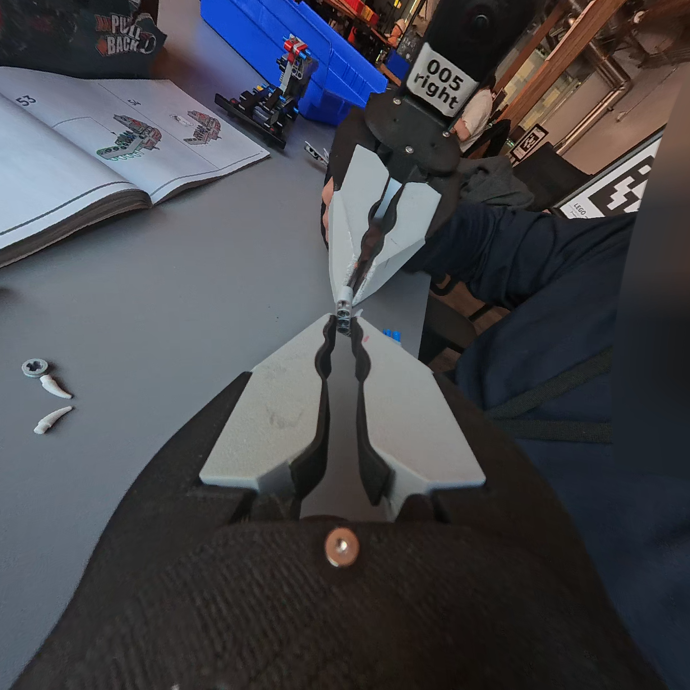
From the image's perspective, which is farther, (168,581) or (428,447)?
(428,447)

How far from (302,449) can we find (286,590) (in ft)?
0.094

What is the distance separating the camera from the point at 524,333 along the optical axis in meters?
0.322

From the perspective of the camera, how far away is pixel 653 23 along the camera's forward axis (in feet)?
13.323

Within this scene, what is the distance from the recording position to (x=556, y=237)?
36.6 centimetres

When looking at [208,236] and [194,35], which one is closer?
[208,236]

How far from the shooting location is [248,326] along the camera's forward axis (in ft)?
0.634

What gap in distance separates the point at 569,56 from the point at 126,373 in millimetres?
4132

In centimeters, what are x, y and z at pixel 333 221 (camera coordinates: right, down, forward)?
(-0.6, -6.9, 16.2)

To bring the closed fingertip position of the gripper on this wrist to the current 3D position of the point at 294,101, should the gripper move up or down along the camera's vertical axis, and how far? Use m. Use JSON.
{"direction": "up", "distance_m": 0.334}

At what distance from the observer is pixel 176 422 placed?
0.459 ft

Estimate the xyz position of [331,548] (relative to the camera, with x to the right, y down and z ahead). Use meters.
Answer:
(-0.002, 0.036, 0.051)

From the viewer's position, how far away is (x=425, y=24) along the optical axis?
2069mm

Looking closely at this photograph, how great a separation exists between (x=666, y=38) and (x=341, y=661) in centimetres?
750.9

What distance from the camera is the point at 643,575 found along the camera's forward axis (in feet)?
0.569

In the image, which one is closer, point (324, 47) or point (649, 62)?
point (324, 47)

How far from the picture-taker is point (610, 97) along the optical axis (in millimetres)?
4807

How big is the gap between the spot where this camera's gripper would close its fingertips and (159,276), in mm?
121

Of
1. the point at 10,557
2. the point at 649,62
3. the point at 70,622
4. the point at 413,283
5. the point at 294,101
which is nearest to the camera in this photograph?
the point at 70,622

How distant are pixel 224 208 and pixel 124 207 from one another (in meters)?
0.080

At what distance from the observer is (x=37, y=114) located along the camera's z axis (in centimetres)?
19.2

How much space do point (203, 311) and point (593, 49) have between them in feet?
24.733

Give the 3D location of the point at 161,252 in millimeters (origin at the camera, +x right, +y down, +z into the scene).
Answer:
(-120, -60, 190)

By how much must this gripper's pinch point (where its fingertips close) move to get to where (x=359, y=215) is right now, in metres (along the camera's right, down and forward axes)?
(0.008, -0.057, 0.009)

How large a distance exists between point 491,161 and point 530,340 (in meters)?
1.020

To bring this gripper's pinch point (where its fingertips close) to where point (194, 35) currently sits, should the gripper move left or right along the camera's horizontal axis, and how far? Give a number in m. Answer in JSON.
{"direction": "left", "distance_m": 0.229}

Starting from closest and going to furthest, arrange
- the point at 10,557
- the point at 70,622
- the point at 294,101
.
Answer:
the point at 70,622 → the point at 10,557 → the point at 294,101
